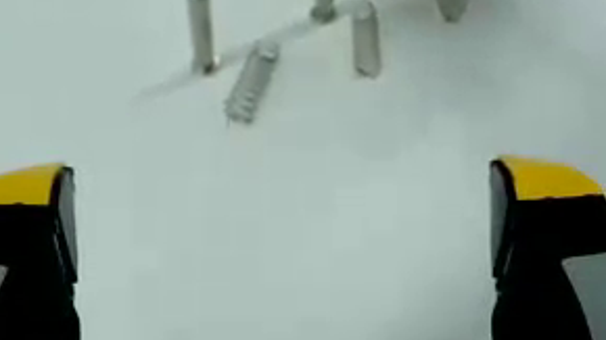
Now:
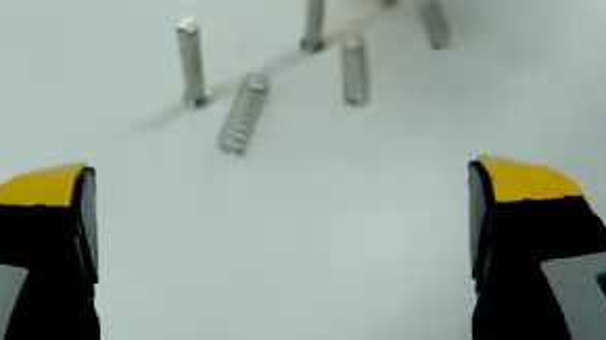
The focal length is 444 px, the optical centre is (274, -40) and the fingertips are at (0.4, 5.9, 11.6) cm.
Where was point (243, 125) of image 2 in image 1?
[251, 94]
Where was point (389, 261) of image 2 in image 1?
[399, 241]
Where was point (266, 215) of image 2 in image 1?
[273, 186]
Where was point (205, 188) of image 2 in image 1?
[211, 157]
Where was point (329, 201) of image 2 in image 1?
[337, 174]
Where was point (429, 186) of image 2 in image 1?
[439, 164]
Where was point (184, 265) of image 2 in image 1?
[187, 236]
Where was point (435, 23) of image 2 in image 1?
out of view
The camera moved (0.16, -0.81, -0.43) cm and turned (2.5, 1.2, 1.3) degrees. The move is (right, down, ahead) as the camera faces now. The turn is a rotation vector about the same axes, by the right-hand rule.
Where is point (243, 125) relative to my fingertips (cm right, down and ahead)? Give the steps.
Same point in image 1: (251, 94)
Lens distortion: small
Corrected for the turn = (251, 94) rotated by (-2.5, -1.2, -1.3) degrees = (245, 116)
Parallax in y = 116 - 125 = -9 px, too small to triangulate
Estimated depth ≈ 23.5 cm
Right of the camera ≈ -1.7 cm
Down from the camera ≈ 9.2 cm
Offset = (right, down, depth) - fingertips = (-1.7, 9.2, 23.5) - (0.4, 5.9, 11.6) = (-2.1, 3.3, 11.9) cm
If I closed now, would that point be between the fingertips? no
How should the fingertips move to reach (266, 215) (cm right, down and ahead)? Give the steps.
Same point in image 1: (273, 186)
Lens distortion: too large to triangulate
Estimated depth ≈ 19.0 cm
Right of the camera ≈ -0.4 cm
Down from the camera ≈ 12.4 cm
Offset = (right, down, depth) - fingertips = (-0.4, 12.4, 19.0) - (0.4, 5.9, 11.6) = (-0.8, 6.5, 7.4) cm
If I closed now, would that point be between the fingertips? no
